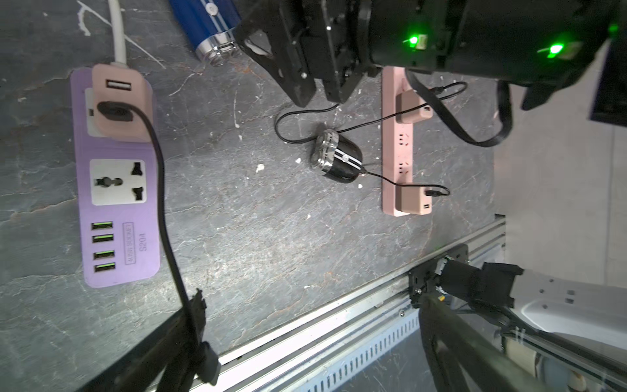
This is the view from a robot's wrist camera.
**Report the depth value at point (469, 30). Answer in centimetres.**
Roughly 10.3 centimetres from the viewpoint.

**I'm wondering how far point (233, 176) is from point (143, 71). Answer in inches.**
Close to 4.8 inches.

